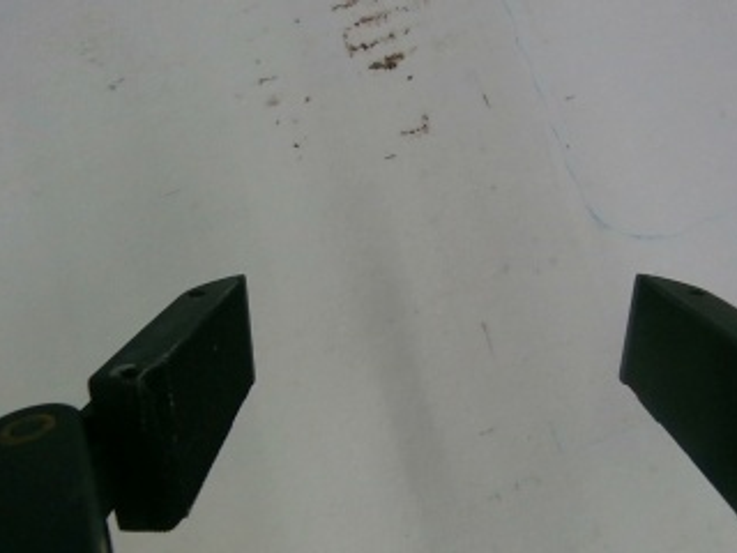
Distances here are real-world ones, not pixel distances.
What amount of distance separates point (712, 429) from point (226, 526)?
0.19 meters

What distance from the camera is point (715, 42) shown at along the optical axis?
231 mm

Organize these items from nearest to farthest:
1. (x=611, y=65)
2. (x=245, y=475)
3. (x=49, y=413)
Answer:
1. (x=49, y=413)
2. (x=245, y=475)
3. (x=611, y=65)

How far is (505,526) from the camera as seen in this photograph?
0.21 metres

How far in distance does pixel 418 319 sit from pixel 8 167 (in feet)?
0.61

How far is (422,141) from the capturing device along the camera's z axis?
0.731ft

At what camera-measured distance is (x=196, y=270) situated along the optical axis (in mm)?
215

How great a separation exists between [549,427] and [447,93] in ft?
0.51

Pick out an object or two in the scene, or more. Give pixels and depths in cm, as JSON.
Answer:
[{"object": "mat", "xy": [422, 173], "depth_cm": 22.2}]

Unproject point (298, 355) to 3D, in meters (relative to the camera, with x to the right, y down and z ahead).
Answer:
(-0.029, 0.034, 0.213)

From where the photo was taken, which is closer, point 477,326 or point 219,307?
point 219,307

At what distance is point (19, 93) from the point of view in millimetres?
220

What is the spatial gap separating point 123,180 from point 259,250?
0.07 meters

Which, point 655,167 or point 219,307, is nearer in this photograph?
point 219,307

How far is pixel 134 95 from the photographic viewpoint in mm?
221

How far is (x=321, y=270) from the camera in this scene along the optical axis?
21.7 cm

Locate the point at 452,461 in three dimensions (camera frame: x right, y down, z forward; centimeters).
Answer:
(3.6, 7.9, 21.1)

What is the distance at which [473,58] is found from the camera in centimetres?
22.7
